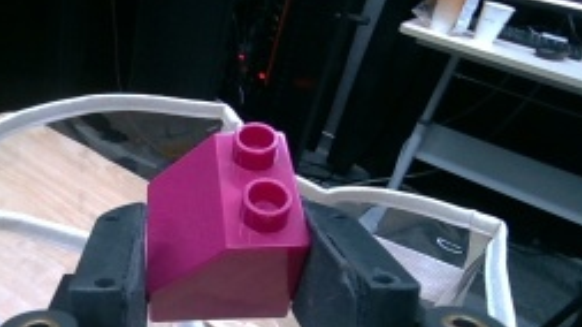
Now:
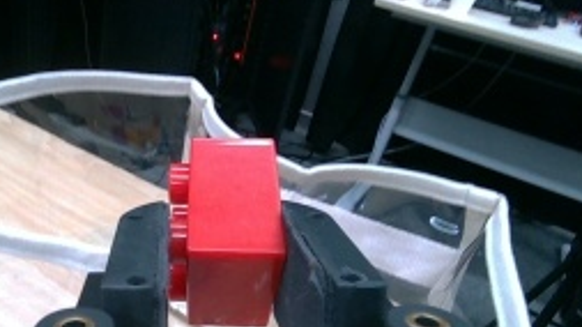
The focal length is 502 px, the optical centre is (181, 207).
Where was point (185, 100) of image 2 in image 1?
[217, 122]
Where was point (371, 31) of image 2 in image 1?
[395, 56]
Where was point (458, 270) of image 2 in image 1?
[462, 288]
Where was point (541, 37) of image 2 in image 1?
[567, 70]
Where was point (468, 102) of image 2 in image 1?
[491, 130]
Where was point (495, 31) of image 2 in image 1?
[520, 61]
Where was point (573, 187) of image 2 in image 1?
out of view
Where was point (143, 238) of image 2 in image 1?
on the gripper
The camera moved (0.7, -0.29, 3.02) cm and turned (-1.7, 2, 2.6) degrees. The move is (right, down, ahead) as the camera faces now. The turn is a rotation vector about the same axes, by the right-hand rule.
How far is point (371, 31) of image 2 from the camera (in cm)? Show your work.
Match in image 1: (395, 56)
Lens distortion: small
Without the rotation = (395, 56) rotated by (1.7, -2, -2.6) degrees = (369, 33)
Disparity in x = 369 - 371 = -2 px, too small to triangulate
Estimated depth ≈ 174.7 cm
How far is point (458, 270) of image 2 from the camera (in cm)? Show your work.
Match in image 1: (462, 288)
Lens distortion: small
Without the rotation = (462, 288) rotated by (1.7, -2, -2.6) degrees = (441, 259)
Disparity in x = 441 - 458 = -17 px
Pixels from centre = 441 - 181 = 260 px
Depth = (focal length · move right - pixels from centre · move ahead) / disparity = (502 · 0.7 - 260 · 3.02) / (-17) = (351.4 - 785.2) / (-17) = -433.8 / (-17) = 25.5 cm
